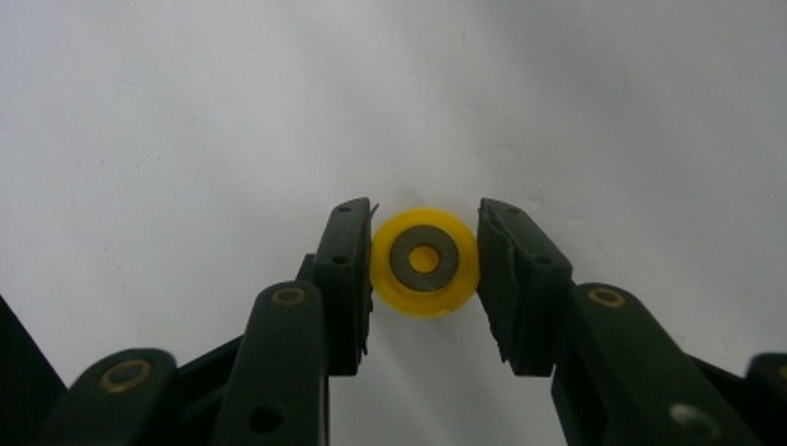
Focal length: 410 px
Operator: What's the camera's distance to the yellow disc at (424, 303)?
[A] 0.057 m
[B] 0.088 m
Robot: [B]
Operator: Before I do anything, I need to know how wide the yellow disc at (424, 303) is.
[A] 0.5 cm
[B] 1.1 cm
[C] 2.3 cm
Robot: [C]
